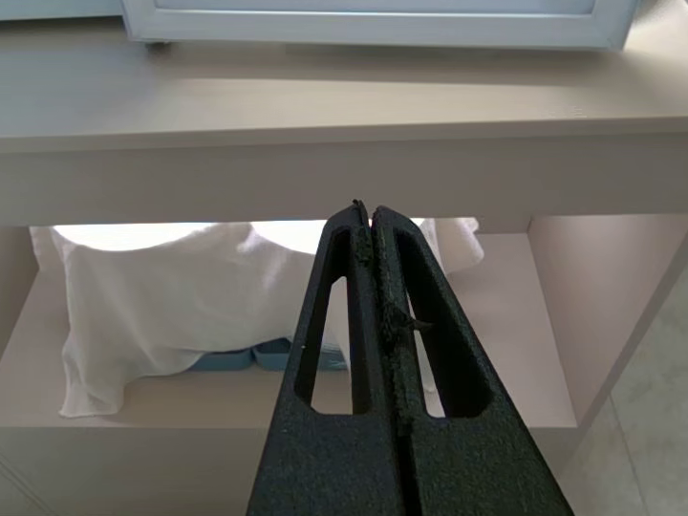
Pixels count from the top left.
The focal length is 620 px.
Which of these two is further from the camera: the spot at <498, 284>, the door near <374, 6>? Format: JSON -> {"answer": "spot at <498, 284>"}
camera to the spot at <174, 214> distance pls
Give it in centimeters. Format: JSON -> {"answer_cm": 50.4}
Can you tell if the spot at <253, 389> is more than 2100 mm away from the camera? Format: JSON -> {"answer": false}
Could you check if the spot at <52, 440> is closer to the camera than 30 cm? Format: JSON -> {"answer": false}
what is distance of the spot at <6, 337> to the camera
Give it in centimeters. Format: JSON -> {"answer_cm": 90.5}
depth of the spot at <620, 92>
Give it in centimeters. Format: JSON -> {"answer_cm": 45.2}
